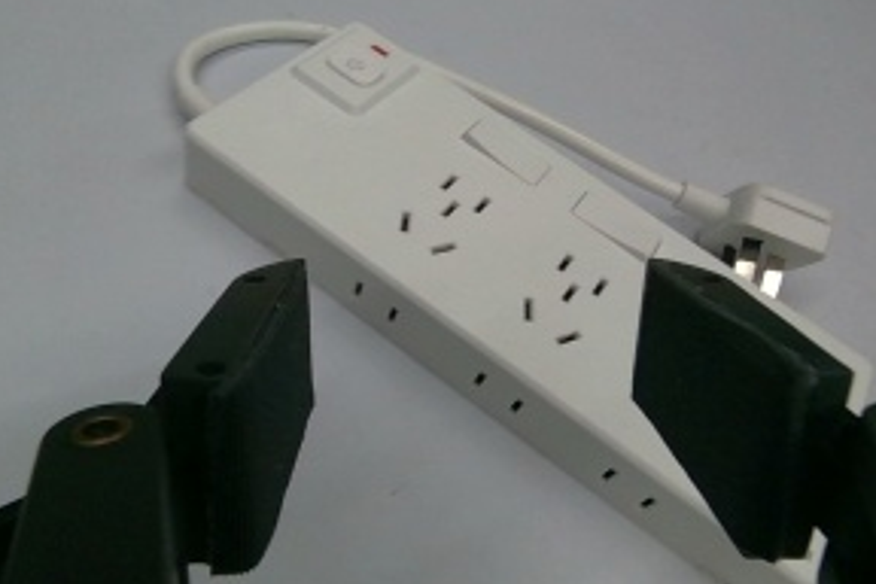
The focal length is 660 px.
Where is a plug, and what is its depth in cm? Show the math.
Position in the image: (764, 232)
Edges: (723, 199), (810, 261)
Size in pixels = √((810 − 723)² + (261 − 199)²) = 107 px
Actual size ≈ 3.7 cm
Distance = focal length × actual size / size in pixels = 660 × 3.7 / 107 = 22.8 cm
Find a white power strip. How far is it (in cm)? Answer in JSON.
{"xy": [479, 250], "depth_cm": 19.6}
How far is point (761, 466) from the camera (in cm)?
8.0
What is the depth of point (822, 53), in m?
0.362
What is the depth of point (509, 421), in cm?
19.1
